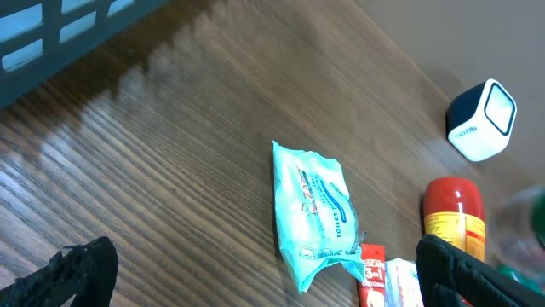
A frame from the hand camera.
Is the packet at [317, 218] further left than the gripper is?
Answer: No.
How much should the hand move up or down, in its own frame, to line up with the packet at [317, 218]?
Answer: 6.3 cm down.
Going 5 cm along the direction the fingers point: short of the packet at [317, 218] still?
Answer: Yes.
